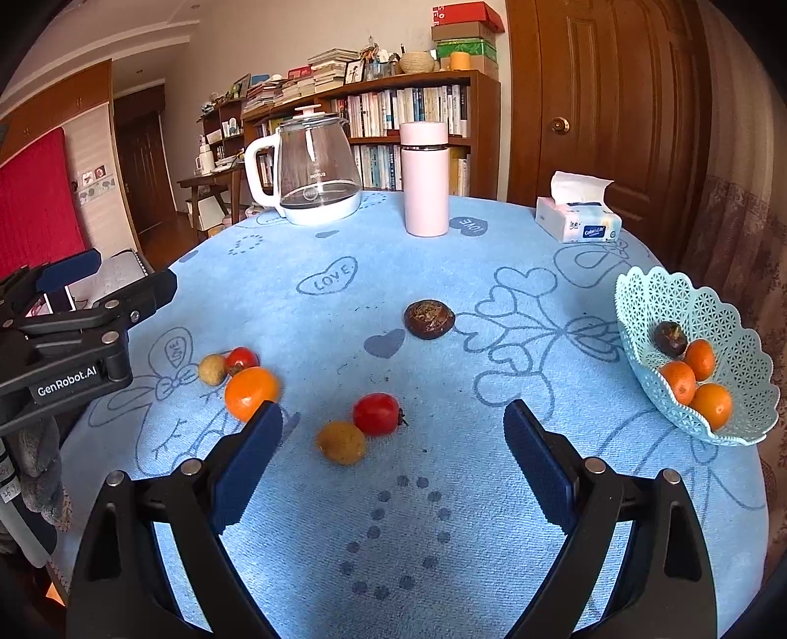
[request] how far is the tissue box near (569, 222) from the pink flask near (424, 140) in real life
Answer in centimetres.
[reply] 23.6 cm
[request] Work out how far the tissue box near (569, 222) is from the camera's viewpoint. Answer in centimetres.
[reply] 36.6 cm
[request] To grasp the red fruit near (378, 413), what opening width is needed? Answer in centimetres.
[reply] 2.9 cm
